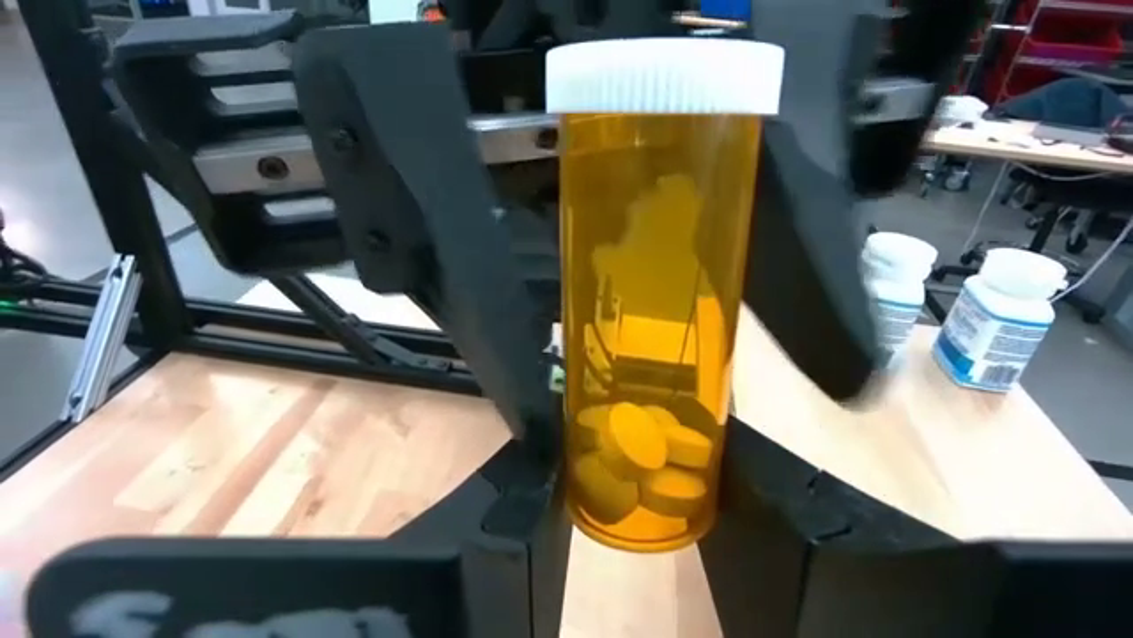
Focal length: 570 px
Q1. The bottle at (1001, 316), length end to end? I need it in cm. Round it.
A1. 9 cm

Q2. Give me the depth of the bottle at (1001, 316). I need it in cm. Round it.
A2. 34 cm

